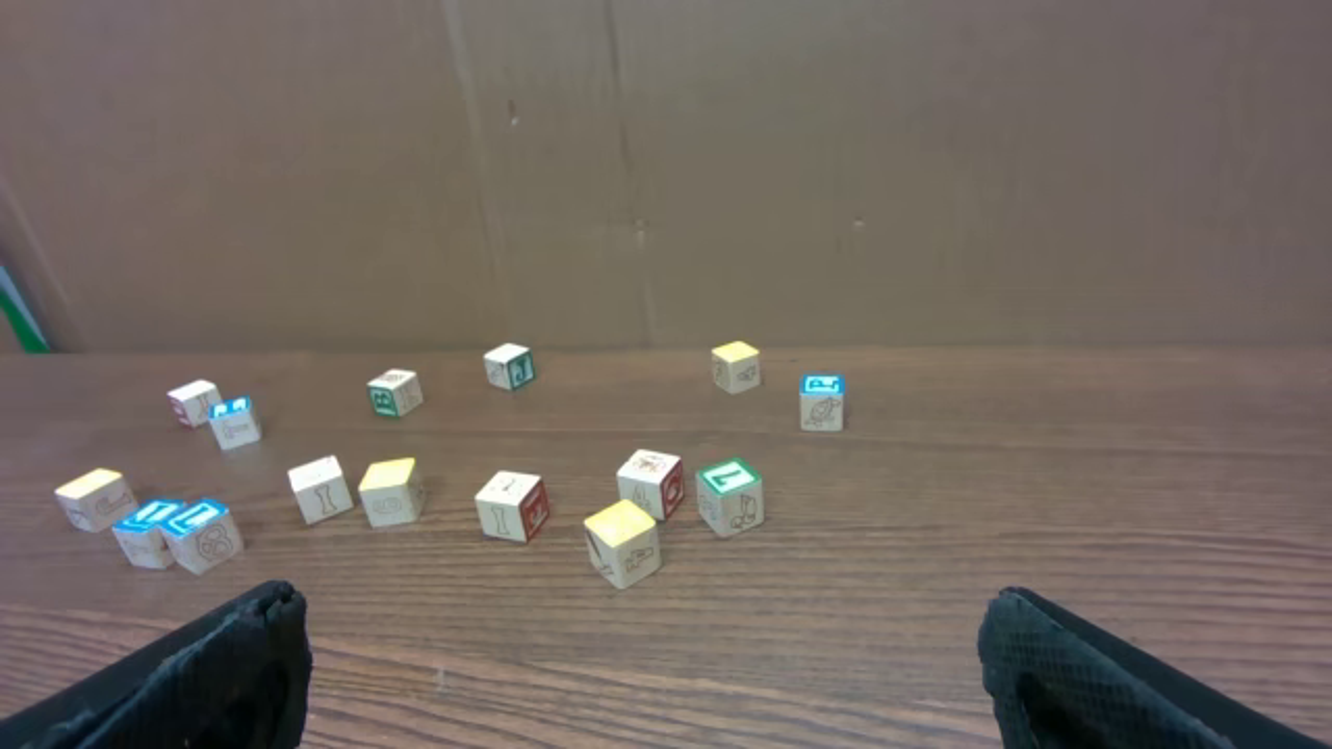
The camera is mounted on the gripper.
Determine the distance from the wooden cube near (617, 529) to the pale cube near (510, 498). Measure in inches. 3.0
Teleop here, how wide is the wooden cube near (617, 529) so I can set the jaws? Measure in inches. 1.6
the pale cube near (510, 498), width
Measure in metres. 0.045
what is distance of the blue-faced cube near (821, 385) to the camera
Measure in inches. 18.9
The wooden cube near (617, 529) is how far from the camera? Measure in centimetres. 36.2
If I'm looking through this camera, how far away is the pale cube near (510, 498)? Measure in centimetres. 40.1
